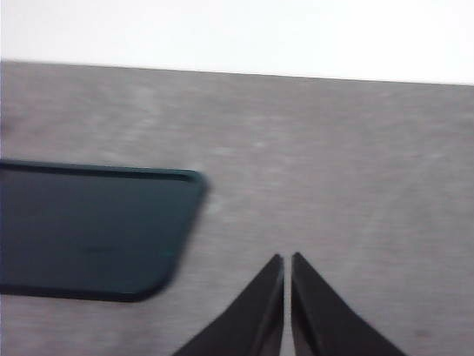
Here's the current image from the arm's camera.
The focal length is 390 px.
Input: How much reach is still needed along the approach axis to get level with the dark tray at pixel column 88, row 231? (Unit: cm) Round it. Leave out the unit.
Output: 18
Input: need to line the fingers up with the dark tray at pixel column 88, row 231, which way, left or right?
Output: left
